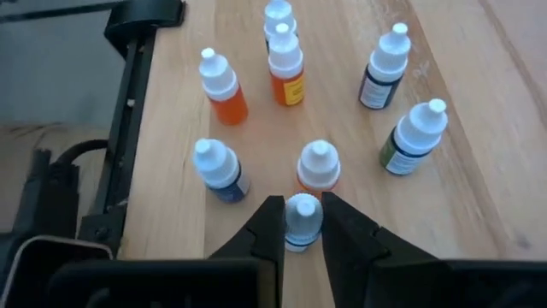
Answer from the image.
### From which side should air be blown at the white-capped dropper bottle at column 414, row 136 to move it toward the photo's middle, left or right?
Right.

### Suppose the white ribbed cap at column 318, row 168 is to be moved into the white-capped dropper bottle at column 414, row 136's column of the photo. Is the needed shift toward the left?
No.

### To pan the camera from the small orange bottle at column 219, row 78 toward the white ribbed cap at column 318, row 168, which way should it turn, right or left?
Right.

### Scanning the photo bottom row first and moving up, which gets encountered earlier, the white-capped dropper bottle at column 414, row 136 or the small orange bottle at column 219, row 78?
The white-capped dropper bottle.

